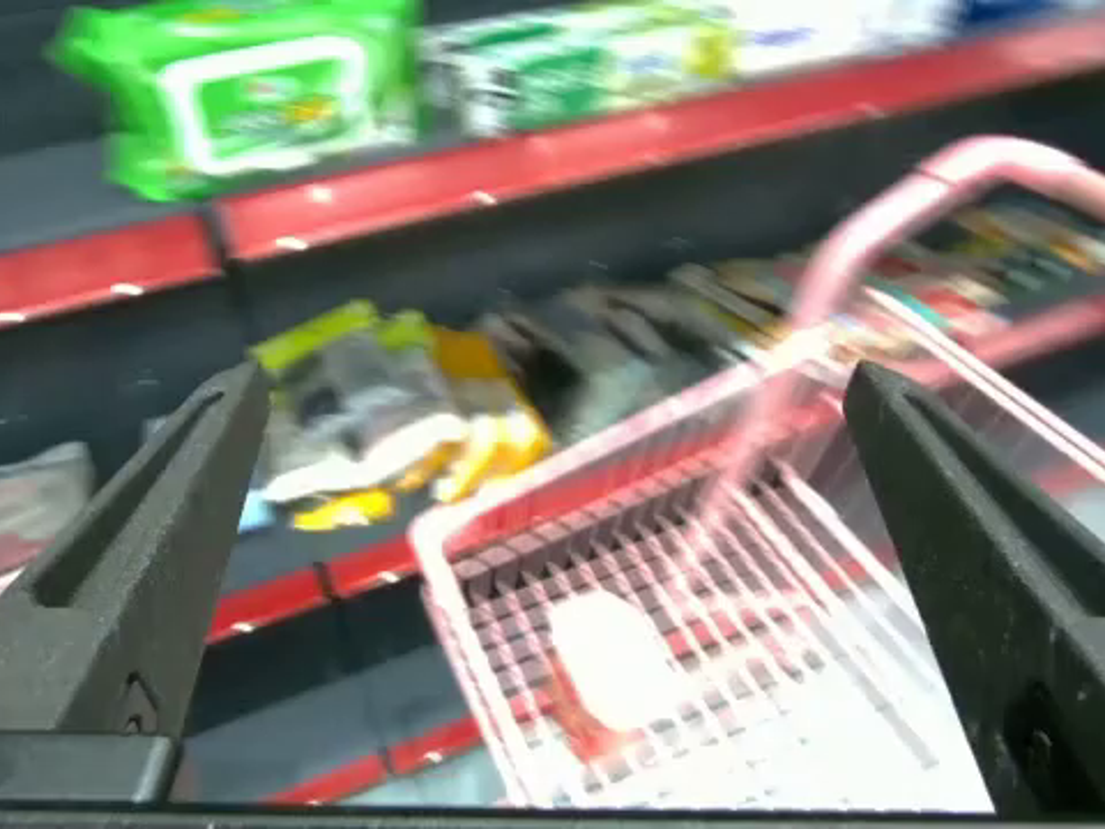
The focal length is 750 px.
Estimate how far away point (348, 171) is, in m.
0.51
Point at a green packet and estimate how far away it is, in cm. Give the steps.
Pixel: (254, 84)
Edges: (111, 100), (413, 100)
Span in pixels = 413 - 111 = 302 px
Physical span ≈ 19.2 cm
Distance = focal length · physical span / span in pixels = 750 · 19.2 / 302 = 47.7 cm
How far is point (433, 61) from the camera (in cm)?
55.0
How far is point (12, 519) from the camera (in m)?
0.81
